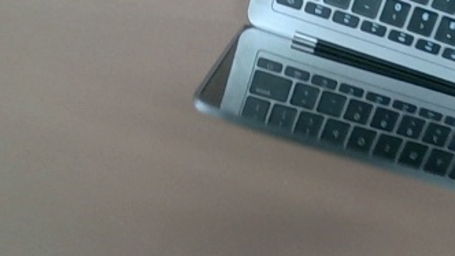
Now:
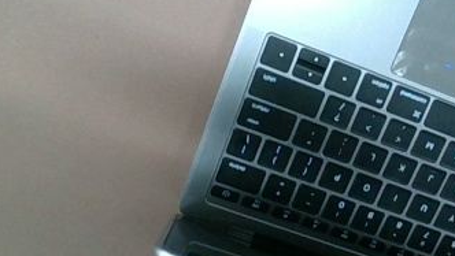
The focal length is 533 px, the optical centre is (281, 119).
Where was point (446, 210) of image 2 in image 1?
out of view
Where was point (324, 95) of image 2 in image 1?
out of view
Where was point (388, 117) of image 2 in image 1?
out of view
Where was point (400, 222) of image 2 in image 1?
[454, 22]
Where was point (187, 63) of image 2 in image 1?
out of view
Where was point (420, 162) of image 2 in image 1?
out of view
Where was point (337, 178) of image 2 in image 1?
out of view
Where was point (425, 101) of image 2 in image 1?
out of view
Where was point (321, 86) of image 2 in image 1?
out of view
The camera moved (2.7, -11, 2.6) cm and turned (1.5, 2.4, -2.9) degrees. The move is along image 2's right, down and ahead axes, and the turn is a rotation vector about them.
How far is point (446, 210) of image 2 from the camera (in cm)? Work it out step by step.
Same point in image 1: out of view, so can't triangulate
Estimated depth ≈ 31.7 cm
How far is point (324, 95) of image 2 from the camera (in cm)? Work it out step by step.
Same point in image 1: out of view, so can't triangulate
Estimated depth ≈ 29.6 cm
